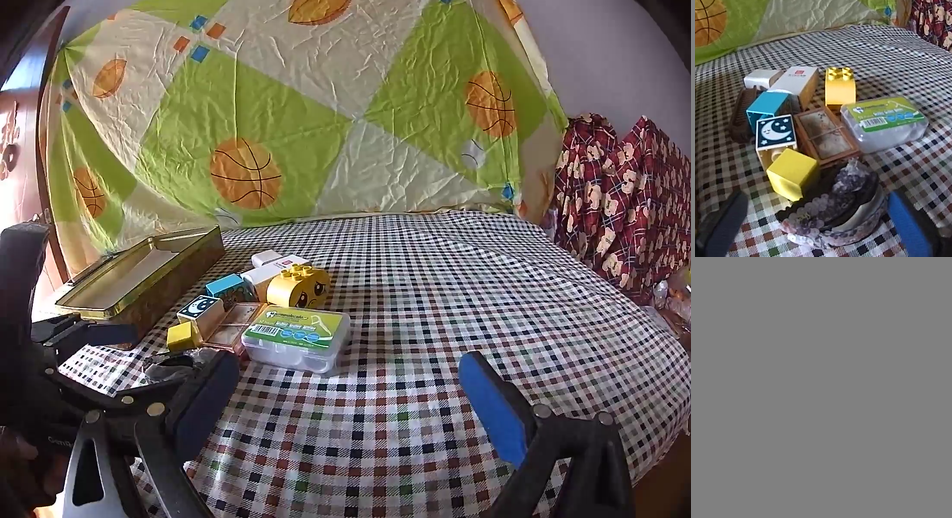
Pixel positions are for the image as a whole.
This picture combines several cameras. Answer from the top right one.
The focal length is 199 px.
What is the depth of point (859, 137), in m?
0.17
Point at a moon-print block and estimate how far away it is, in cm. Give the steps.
Position in the image: (775, 132)
Edges: (755, 146), (796, 138)
Size in the image = √((796 − 755)² + (146 − 138)²) = 42 px
True size ≈ 3.3 cm
Depth = focal length × true size / size in the image = 199 × 3.3 / 42 = 15.6 cm
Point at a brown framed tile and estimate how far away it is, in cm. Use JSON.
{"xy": [827, 136], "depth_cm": 17.0}
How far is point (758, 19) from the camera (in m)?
0.38
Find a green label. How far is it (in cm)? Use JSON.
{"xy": [882, 122], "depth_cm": 17.1}
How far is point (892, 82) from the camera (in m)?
0.28
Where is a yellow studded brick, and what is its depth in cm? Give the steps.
Position in the image: (840, 86)
Edges: (824, 88), (856, 88)
Size in the image = 856 − 824 = 32 px
True size ≈ 3.3 cm
Depth = focal length × true size / size in the image = 199 × 3.3 / 32 = 20.5 cm
